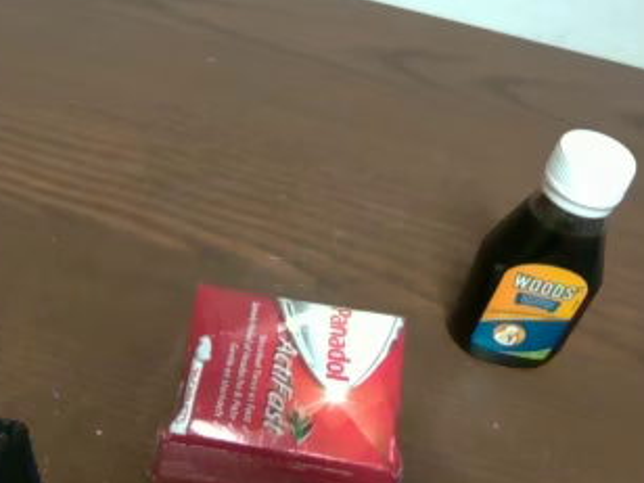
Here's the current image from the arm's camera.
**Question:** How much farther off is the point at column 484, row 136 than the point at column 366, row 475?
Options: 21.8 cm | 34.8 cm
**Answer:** 21.8 cm

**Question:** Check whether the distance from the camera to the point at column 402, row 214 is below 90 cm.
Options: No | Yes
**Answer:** Yes

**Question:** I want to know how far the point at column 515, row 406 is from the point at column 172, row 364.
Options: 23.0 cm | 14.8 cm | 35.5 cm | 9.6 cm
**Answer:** 14.8 cm

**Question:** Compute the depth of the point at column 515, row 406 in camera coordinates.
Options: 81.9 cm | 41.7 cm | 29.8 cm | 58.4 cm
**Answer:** 29.8 cm

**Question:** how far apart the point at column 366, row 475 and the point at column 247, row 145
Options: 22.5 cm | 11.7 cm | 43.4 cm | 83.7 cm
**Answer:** 22.5 cm

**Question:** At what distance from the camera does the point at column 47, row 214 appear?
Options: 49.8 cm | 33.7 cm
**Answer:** 33.7 cm

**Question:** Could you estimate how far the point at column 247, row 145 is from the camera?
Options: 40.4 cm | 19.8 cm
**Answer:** 40.4 cm

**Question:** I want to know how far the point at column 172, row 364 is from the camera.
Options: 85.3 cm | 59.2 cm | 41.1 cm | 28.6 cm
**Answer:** 28.6 cm

